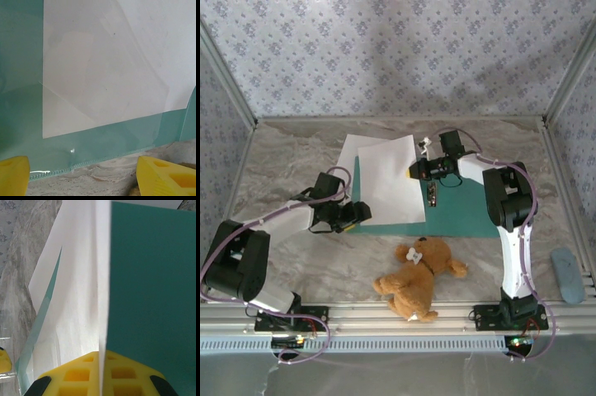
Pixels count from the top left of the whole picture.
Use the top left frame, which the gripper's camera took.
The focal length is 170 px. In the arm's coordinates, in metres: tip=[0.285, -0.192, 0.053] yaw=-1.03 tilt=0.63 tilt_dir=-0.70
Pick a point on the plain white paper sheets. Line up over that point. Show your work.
Plain white paper sheets: pixel (121, 56)
Spot straight below the gripper: (52, 138)
Error right in the image ≈ 0.066 m
Error up in the image ≈ 0.059 m
Image right, in the arm's axes = (cos(yaw), sin(yaw)) = (cos(-1.03), sin(-1.03)) = (0.515, -0.857)
Image up, in the arm's axes = (-sin(yaw), cos(yaw)) = (0.857, 0.515)
Move = error right * image right + error up * image up = 0.066 * (0.515, -0.857) + 0.059 * (0.857, 0.515) = (0.085, -0.026) m
Goal = tip + move = (0.285, -0.192) + (0.085, -0.026) = (0.370, -0.218) m
Length of the move = sqrt(0.085^2 + (-0.026)^2) = 0.089 m
Lined up before the move (within 0.02 m)? 0.089 >= 0.02, so no
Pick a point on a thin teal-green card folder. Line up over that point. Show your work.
Thin teal-green card folder: pixel (6, 128)
Spot straight below the gripper: (52, 138)
Error right in the image ≈ -0.030 m
Error up in the image ≈ 0.016 m
Image right, in the arm's axes = (cos(yaw), sin(yaw)) = (cos(-1.03), sin(-1.03)) = (0.515, -0.857)
Image up, in the arm's axes = (-sin(yaw), cos(yaw)) = (0.857, 0.515)
Move = error right * image right + error up * image up = -0.030 * (0.515, -0.857) + 0.016 * (0.857, 0.515) = (-0.002, 0.034) m
Goal = tip + move = (0.285, -0.192) + (-0.002, 0.034) = (0.283, -0.158) m
Length of the move = sqrt((-0.002)^2 + 0.034^2) = 0.034 m
Lined up before the move (within 0.02 m)? 0.034 >= 0.02, so no
